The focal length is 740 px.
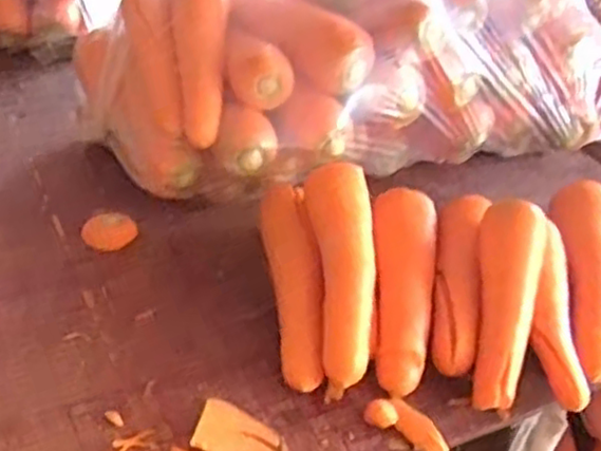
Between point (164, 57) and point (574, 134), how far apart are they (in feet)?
1.42

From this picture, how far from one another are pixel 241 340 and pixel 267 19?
0.974 feet

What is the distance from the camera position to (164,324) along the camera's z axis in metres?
0.62

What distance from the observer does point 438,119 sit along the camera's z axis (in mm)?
739

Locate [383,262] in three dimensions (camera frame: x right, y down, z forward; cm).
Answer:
(7.3, 3.3, 65.0)

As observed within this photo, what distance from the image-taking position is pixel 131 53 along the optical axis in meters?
0.70

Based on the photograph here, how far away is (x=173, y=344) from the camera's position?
1.988 feet

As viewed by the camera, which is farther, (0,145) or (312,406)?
(0,145)

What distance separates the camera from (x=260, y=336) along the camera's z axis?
24.42 inches

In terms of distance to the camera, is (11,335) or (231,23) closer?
(11,335)

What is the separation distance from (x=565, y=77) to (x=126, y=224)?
46.9 cm

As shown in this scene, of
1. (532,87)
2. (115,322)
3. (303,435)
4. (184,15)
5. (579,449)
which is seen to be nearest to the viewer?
(303,435)

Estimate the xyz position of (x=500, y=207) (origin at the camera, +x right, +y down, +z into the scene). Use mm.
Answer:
(181, -16, 674)

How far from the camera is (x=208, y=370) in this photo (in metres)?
0.59

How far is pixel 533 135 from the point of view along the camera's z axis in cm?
81.0

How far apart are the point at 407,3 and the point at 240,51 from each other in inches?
6.38

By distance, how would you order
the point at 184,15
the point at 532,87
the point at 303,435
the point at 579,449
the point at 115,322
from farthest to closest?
1. the point at 579,449
2. the point at 532,87
3. the point at 184,15
4. the point at 115,322
5. the point at 303,435

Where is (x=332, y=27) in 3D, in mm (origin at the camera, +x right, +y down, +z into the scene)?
(28, -175, 663)

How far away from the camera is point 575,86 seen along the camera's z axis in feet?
2.55

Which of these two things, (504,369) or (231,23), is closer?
(504,369)

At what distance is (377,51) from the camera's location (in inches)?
27.39

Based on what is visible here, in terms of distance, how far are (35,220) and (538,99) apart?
51.9 cm

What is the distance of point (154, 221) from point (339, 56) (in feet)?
0.77
